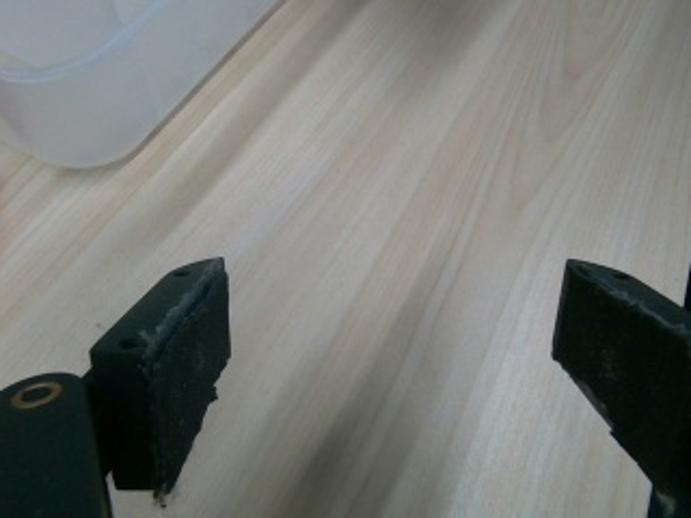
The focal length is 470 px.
Q: Does the spot at (538, 208) appear closer to the camera than the spot at (560, 417) in this picture?
A: No
Q: Does the spot at (266, 305) appear closer to the camera than the spot at (666, 475) in this picture?
A: No
Q: Does the spot at (631, 145) appear closer to the camera than the spot at (186, 419) in this picture?
A: No
Q: Please report the distance between the lens and the spot at (495, 249). Tell me briefly.
A: Looks like 169 millimetres.
Q: Work out how far the spot at (538, 208) is from the spot at (666, 475). Tell me briefly.
A: Roughly 124 millimetres.
Q: How far is the spot at (560, 417) away from the spot at (495, 249)? Tell me briefly.
A: Just about 60 millimetres.
Q: How far would I have to move to get from the spot at (186, 419) to the spot at (631, 145) in a straight line? Tell me briefly.
A: About 208 millimetres.
